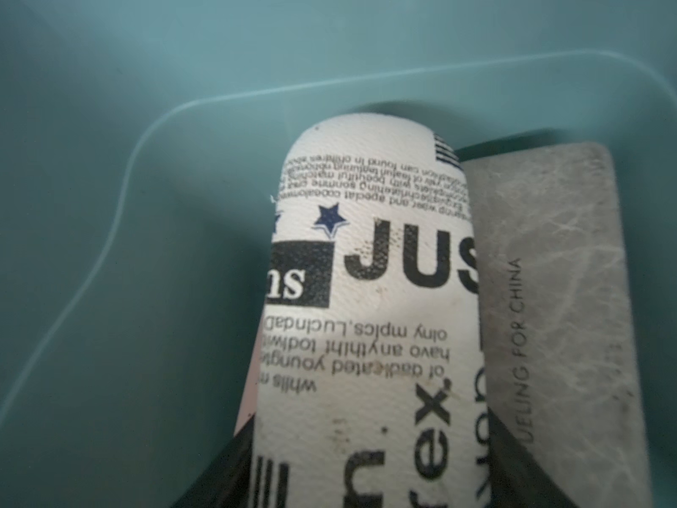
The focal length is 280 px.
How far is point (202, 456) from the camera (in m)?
0.13
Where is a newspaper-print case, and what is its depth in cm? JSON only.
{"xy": [368, 286], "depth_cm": 6.8}
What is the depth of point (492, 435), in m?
0.07
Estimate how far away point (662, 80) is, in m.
0.10
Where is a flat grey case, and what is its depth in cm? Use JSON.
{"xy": [557, 307], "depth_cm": 9.6}
